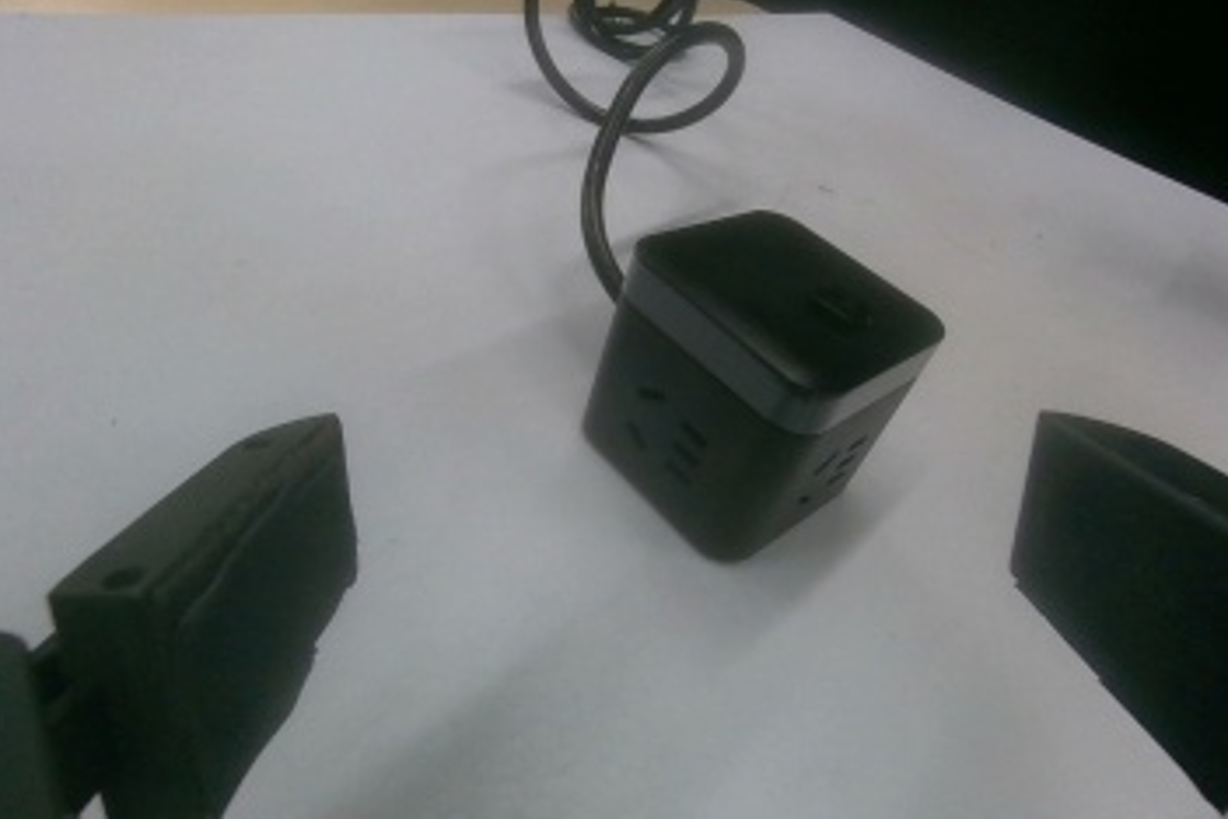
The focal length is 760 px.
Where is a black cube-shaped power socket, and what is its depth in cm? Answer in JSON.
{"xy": [771, 344], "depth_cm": 15.3}
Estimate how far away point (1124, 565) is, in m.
0.079
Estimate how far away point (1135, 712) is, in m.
0.077
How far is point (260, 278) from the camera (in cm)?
22.1
